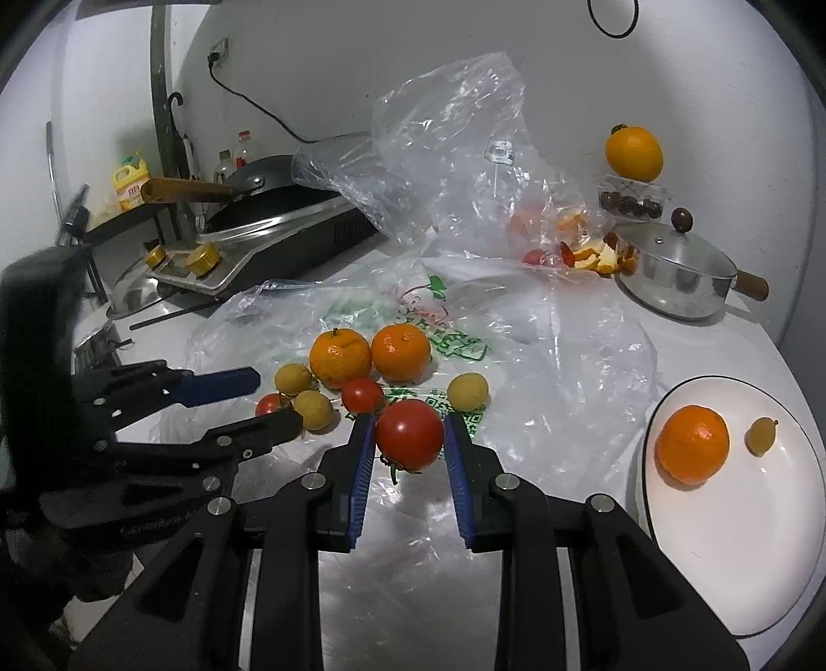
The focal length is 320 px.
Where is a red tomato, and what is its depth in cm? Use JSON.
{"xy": [409, 433], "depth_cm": 11.1}
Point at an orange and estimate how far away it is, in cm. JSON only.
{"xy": [634, 154], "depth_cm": 31.0}
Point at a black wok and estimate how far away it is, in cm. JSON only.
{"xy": [269, 206], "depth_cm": 40.4}
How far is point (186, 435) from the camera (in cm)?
17.9
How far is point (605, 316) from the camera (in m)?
0.18
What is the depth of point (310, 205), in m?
0.40
